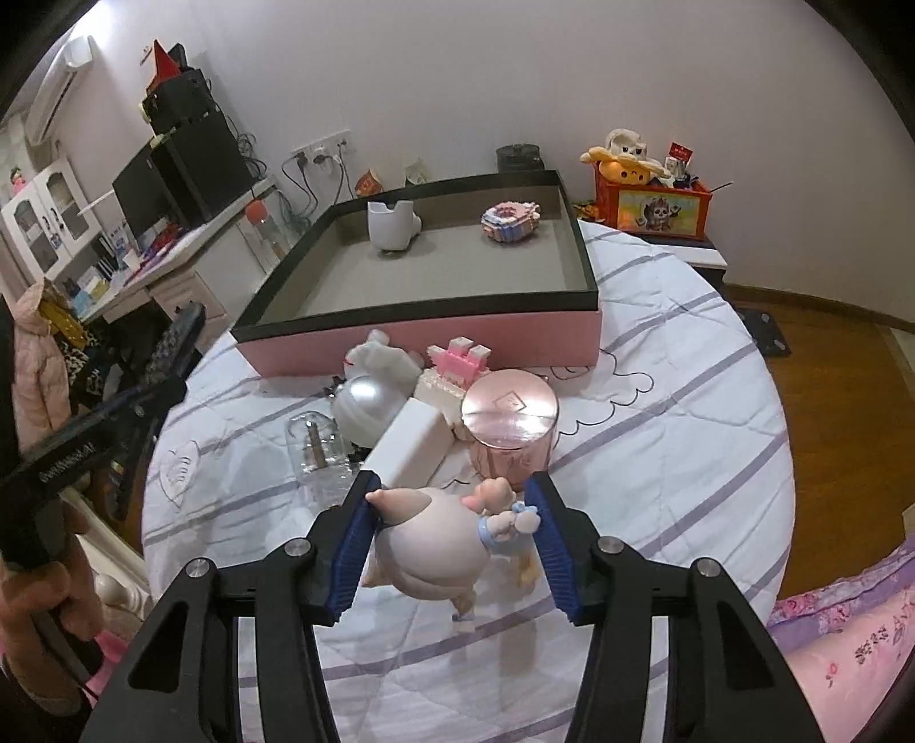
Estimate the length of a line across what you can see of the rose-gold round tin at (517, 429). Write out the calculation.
True size ≈ 4.2 cm
Edge pixels: (463, 421), (554, 435)
Apparent size = √((554 - 463)² + (435 - 421)²) = 92 px
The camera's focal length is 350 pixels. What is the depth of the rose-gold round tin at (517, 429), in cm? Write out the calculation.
Depth = focal length · true size / apparent size = 350 · 4.2 / 92 = 16.0 cm
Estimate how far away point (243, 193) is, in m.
0.949
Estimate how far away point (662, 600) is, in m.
0.058
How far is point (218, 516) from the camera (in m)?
0.209
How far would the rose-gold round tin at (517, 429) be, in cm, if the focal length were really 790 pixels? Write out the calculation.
Depth = focal length · true size / apparent size = 790 · 4.2 / 92 = 36.1 cm
